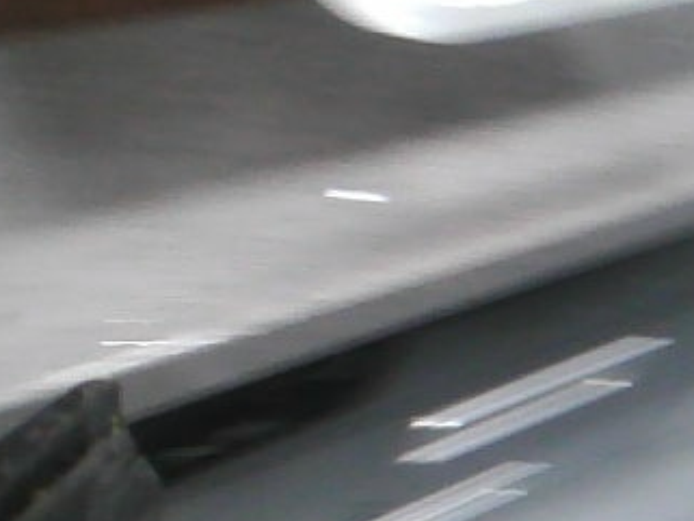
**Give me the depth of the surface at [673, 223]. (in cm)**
37.1 centimeters

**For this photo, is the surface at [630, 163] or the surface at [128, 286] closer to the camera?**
The surface at [128, 286]

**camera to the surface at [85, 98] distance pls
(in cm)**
32.7 centimeters

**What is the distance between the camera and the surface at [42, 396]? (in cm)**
28.6 centimeters

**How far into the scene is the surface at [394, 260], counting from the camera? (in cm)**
32.3 centimeters

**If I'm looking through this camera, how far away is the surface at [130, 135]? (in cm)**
32.5 centimeters

